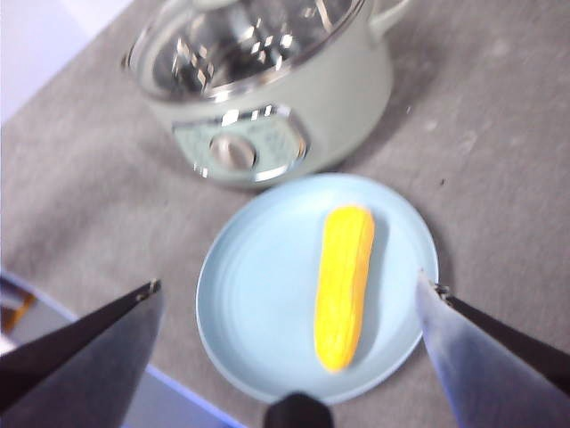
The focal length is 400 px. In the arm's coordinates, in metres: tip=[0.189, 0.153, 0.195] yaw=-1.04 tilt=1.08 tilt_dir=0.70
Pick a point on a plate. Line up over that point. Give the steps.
Plate: at (258, 281)
Going straight down, the gripper lands at: (370, 419)
Offset right in the image ≈ -0.085 m
Offset up in the image ≈ 0.115 m
Image right, in the arm's axes = (cos(yaw), sin(yaw)) = (cos(-1.04), sin(-1.04)) = (0.506, -0.862)
Image up, in the arm's axes = (-sin(yaw), cos(yaw)) = (0.862, 0.506)
Move = offset right · image right + offset up · image up = -0.085 · (0.506, -0.862) + 0.115 · (0.862, 0.506) = (0.056, 0.131) m
Target = tip + move = (0.189, 0.153) + (0.056, 0.131) = (0.245, 0.284) m
Distance to move = √(0.056² + 0.131²) = 0.142 m
Lined up before moving (within 0.02 m)? 0.142 ≥ 0.02, so no
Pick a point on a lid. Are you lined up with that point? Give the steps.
Lid: at (202, 49)
Going straight down, the gripper lands at: (370, 419)
Offset right in the image ≈ -0.132 m
Offset up in the image ≈ 0.368 m
Image right, in the arm's axes = (cos(yaw), sin(yaw)) = (cos(-1.04), sin(-1.04)) = (0.506, -0.862)
Image up, in the arm's axes = (-sin(yaw), cos(yaw)) = (0.862, 0.506)
Move = offset right · image right + offset up · image up = -0.132 · (0.506, -0.862) + 0.368 · (0.862, 0.506) = (0.250, 0.300) m
Target = tip + move = (0.189, 0.153) + (0.250, 0.300) = (0.439, 0.453) m
Distance to move = √(0.250² + 0.300²) = 0.391 m
Lined up (within 0.02 m)? 0.391 ≥ 0.02, so no
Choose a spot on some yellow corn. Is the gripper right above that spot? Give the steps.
Yellow corn: at (349, 226)
Going straight down, the gripper lands at: (370, 419)
Offset right in the image ≈ 0.005 m (as if seen from straight overhead; perspective puts the point's pixel left of the landing spot)
Offset up in the image ≈ 0.129 m
Image right, in the arm's axes = (cos(yaw), sin(yaw)) = (cos(-1.04), sin(-1.04)) = (0.506, -0.862)
Image up, in the arm's axes = (-sin(yaw), cos(yaw)) = (0.862, 0.506)
Move = offset right · image right + offset up · image up = 0.005 · (0.506, -0.862) + 0.129 · (0.862, 0.506) = (0.114, 0.061) m
Target = tip + move = (0.189, 0.153) + (0.114, 0.061) = (0.303, 0.214) m
Distance to move = √(0.114² + 0.061²) = 0.129 m
Lined up (within 0.02 m)? 0.129 ≥ 0.02, so no
